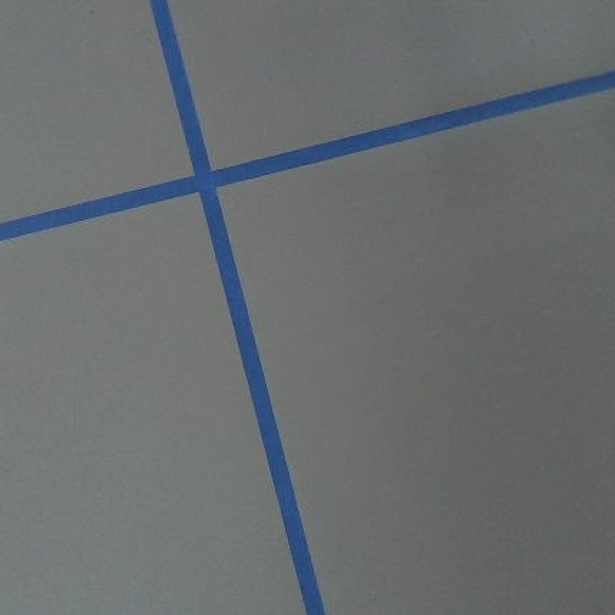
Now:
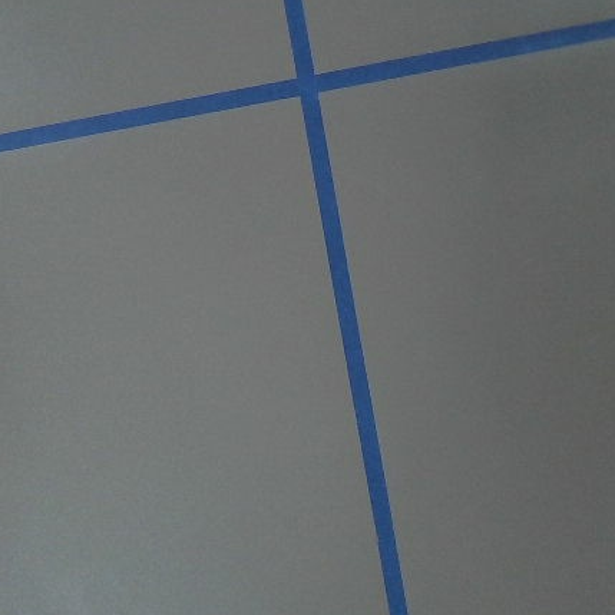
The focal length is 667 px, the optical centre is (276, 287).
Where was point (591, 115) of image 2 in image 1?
[474, 192]
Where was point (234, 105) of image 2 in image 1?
[135, 204]
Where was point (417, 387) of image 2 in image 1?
[335, 468]
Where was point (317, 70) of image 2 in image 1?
[214, 167]
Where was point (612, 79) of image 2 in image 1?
[491, 158]
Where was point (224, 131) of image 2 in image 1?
[127, 230]
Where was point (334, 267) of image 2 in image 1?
[244, 354]
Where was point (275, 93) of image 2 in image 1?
[175, 191]
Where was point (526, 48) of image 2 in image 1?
[408, 134]
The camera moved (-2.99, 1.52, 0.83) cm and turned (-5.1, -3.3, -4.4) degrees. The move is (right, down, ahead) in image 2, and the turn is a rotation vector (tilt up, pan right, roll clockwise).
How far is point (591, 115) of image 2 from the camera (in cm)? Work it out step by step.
Same point in image 1: (474, 192)
Lens distortion: small
Corrected for the turn = (474, 192) rotated by (5.1, 3.3, 4.4) degrees = (529, 146)
Shift in x = 529 - 591 = -62 px
Pixels from centre = 529 - 276 = 253 px
Depth = (focal length * move right - pixels from centre * move ahead) / shift = (667 * (-2.99) - 253 * 0.83) / (-62) = (-1994.33 - 209.99) / (-62) = -2204.32 / (-62) = 35.6 cm
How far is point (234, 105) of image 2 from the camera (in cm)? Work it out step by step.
Same point in image 1: (135, 204)
Lens distortion: small
Corrected for the turn = (135, 204) rotated by (5.1, 3.3, 4.4) degrees = (182, 135)
Shift in x = 182 - 234 = -52 px
Pixels from centre = 182 - 276 = -94 px
Depth = (focal length * move right - pixels from centre * move ahead) / shift = (667 * (-2.99) - (-94) * 0.83) / (-52) = (-1994.33 - (-78.02)) / (-52) = -1916.31 / (-52) = 36.9 cm
